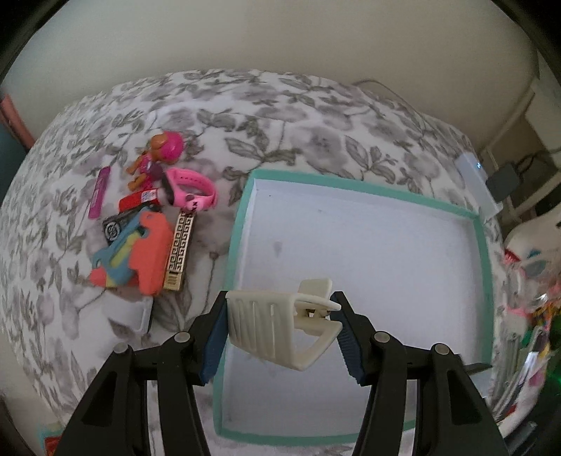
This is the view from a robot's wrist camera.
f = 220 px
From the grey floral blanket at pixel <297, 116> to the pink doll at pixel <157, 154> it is 19.2 cm.
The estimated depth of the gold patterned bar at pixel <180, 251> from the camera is 17.4 cm.
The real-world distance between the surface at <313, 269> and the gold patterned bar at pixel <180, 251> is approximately 11.9 cm.
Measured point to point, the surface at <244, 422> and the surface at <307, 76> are 51.3 cm apart.
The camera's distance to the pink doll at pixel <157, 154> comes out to 20.2 cm.
